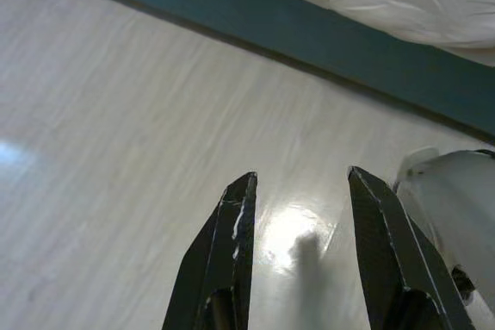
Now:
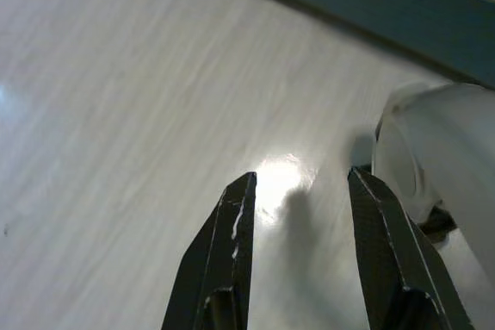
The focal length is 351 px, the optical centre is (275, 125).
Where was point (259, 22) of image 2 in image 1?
[272, 85]
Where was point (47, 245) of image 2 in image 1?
[71, 311]
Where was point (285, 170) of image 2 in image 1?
[303, 223]
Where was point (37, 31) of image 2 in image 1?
[68, 101]
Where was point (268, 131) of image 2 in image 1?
[285, 188]
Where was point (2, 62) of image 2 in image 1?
[35, 131]
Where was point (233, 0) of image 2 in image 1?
[248, 66]
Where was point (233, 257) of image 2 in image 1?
on the gripper
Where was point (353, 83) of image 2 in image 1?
[364, 138]
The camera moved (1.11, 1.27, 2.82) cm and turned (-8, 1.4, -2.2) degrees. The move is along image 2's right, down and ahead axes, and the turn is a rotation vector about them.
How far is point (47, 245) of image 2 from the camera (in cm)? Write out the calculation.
In image 1: (71, 311)
Lens distortion: small
Without the rotation = (71, 311) rotated by (8, -1.4, 2.2) degrees = (66, 247)
Disparity in x = 66 - 47 = 19 px
Pixels from centre = 66 - 275 = -209 px
Depth = (focal length × move right - pixels from centre × move ahead) / disparity = (351 × 1.11 - (-209) × 2.82) / 19 = (389.61 - (-589.38)) / 19 = 978.99 / 19 = 51.5 cm
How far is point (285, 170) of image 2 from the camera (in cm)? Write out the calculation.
In image 1: (303, 223)
Lens distortion: small
Without the rotation = (303, 223) rotated by (8, -1.4, 2.2) degrees = (291, 173)
Disparity in x = 291 - 285 = 6 px, too small to triangulate
Depth ≈ 52.8 cm
